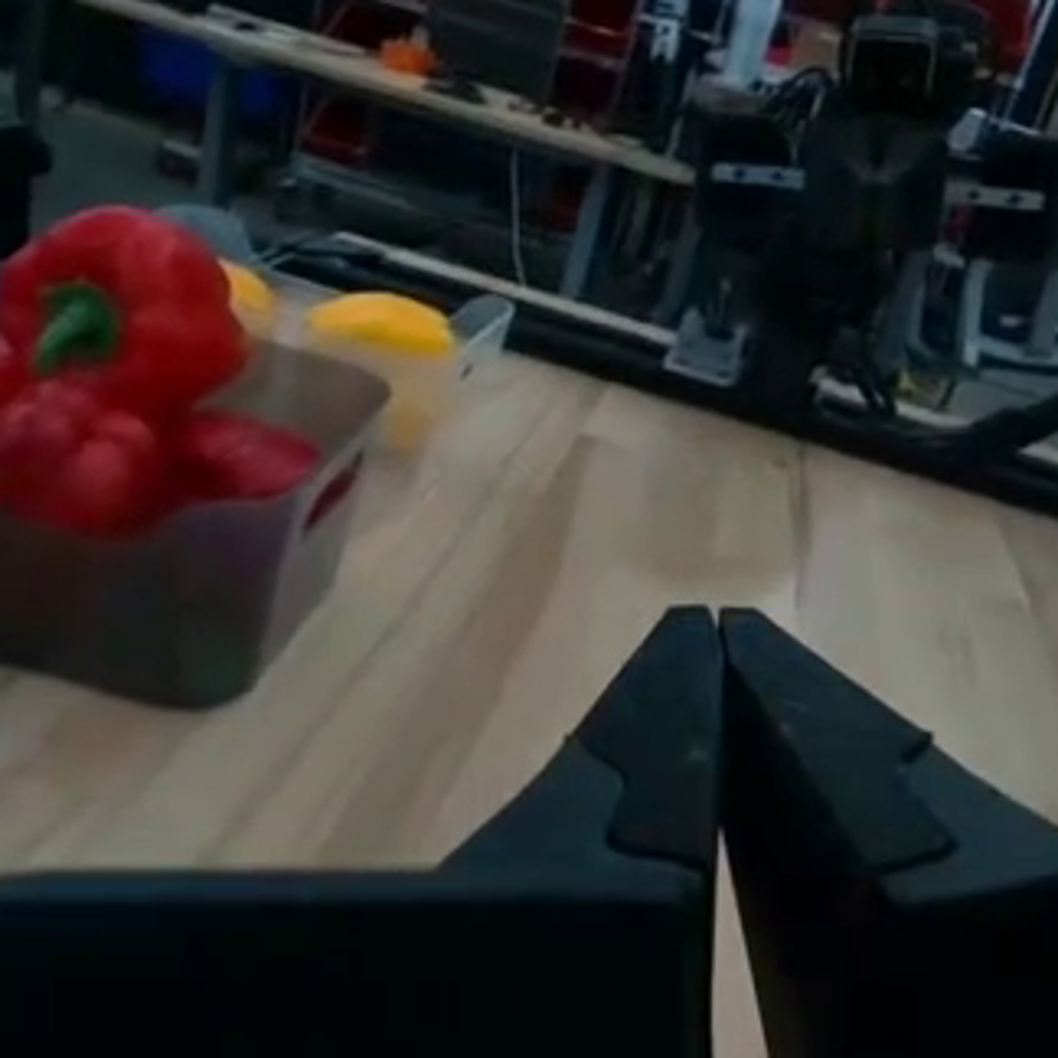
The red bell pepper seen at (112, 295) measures 6.9 cm across.
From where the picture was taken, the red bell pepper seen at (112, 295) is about 35.3 cm away.
